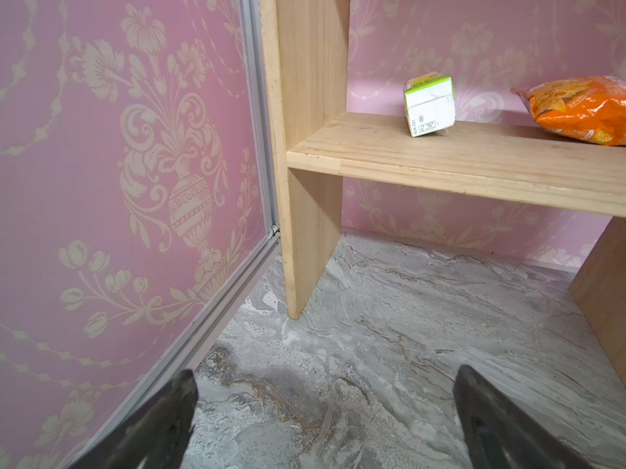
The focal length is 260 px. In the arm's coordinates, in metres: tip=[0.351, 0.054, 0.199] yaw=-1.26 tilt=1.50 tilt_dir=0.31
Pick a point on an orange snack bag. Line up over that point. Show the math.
Orange snack bag: at (596, 110)
Where the gripper would land: below the image
Gap right in the image ≈ 0.246 m
Gap up in the image ≈ 0.207 m
Image right, in the arm's axes = (cos(yaw), sin(yaw)) = (cos(-1.26), sin(-1.26)) = (0.306, -0.952)
Image up, in the arm's axes = (-sin(yaw), cos(yaw)) = (0.952, 0.306)
Move = gap right × image right + gap up × image up = 0.246 × (0.306, -0.952) + 0.207 × (0.952, 0.306) = (0.272, -0.171) m
Target = tip + move = (0.351, 0.054) + (0.272, -0.171) = (0.623, -0.117) m
Length of the move = √(0.272² + (-0.171)²) = 0.321 m
Lined up to begin with (within 0.02 m)? 0.321 ≥ 0.02, so no
